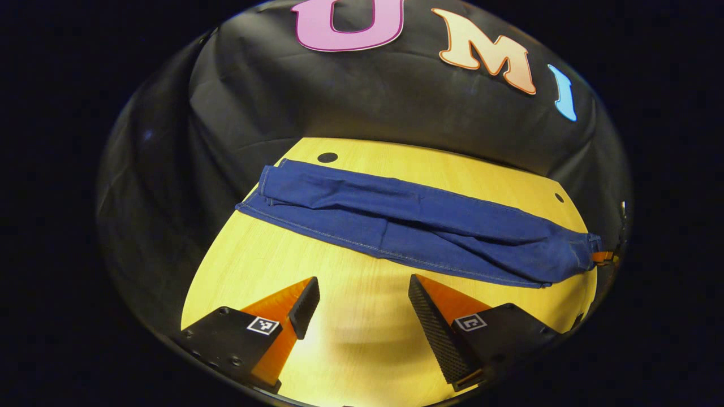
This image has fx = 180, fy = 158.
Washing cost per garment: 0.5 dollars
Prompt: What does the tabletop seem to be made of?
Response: The tabletop seems to be made of light-colored wood.

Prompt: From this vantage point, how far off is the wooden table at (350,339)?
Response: 154 millimeters, roughly.

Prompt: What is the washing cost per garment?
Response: 0.5 dollars

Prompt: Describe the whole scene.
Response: A folded blue garment that looks like a pair of pants lies across a light wooden table. Two black and orange gripper fingers with small square markers reach in from the bottom. Behind the table is a dark cloth backdrop with colorful letters at the top.

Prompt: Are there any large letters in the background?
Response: Yes, there are large colorful letters in the background.

